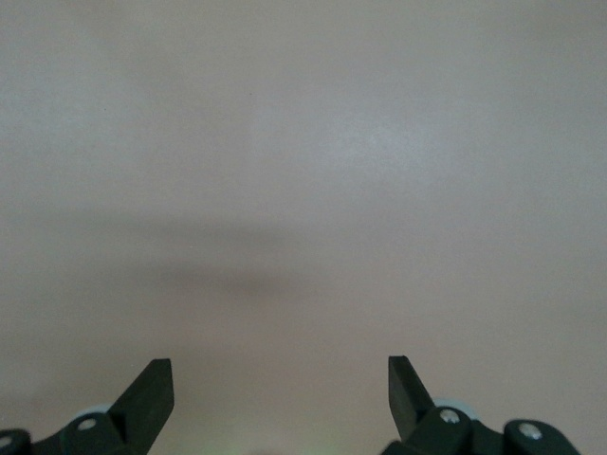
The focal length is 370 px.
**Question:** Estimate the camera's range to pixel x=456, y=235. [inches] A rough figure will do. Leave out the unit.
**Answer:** 24

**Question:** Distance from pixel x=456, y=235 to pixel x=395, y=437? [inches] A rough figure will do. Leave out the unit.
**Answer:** 15

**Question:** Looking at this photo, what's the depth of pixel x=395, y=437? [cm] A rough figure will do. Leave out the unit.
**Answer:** 68

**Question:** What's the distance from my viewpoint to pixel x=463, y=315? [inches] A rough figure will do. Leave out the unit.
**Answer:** 25

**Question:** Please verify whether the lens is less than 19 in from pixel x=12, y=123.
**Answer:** Nope.

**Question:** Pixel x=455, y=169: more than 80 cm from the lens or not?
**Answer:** Nope.

